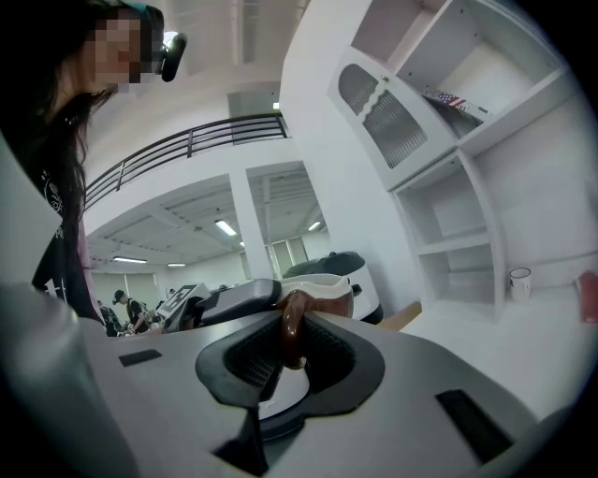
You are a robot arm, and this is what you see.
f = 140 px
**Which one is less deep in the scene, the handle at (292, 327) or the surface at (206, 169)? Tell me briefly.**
The handle at (292, 327) is in front.

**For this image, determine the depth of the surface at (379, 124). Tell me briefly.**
0.42m, roughly.

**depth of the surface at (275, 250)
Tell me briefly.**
The depth is 5.35m.

